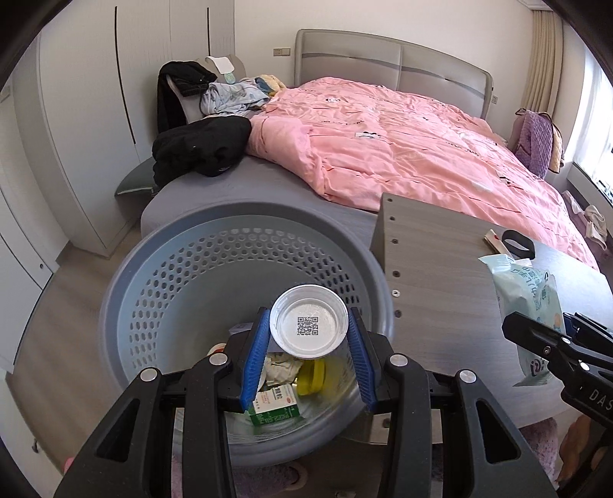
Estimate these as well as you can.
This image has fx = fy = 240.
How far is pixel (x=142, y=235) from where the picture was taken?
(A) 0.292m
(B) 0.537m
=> (B)
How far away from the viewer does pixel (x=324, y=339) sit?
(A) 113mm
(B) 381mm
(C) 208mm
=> (A)
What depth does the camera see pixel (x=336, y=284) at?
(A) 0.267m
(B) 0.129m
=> (A)
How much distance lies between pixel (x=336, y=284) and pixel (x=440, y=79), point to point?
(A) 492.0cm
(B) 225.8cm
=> (B)
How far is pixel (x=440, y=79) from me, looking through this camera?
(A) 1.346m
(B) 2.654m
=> (A)
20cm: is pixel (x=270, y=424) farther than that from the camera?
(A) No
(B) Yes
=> (B)
